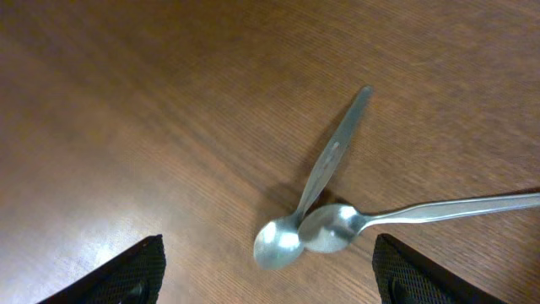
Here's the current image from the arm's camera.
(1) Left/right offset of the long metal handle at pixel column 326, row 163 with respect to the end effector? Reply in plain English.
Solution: Compared with the fingertips, the long metal handle at pixel column 326, row 163 sits off to the side by 36 mm right.
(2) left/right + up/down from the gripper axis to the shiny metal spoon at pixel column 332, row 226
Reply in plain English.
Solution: The in-plane displacement from the gripper axis to the shiny metal spoon at pixel column 332, row 226 amounts to 38 mm right and 41 mm down.
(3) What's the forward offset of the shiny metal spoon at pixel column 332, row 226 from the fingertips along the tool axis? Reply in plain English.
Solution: The forward distance from the fingertips along the gripper's pointing direction to the shiny metal spoon at pixel column 332, row 226 is 58 mm.
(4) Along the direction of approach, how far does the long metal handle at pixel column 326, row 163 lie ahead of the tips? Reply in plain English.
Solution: Counting only the direction the gripper points, the long metal handle at pixel column 326, row 163 is ahead of the jaw tips by 83 mm.
